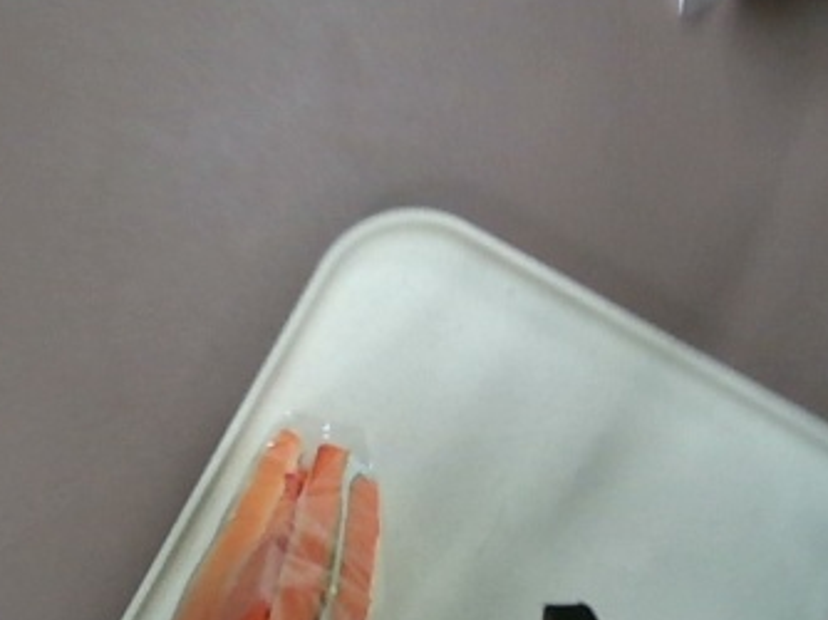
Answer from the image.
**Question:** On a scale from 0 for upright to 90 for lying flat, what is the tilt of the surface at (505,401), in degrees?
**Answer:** 89

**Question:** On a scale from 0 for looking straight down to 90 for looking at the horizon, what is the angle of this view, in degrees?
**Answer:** 5

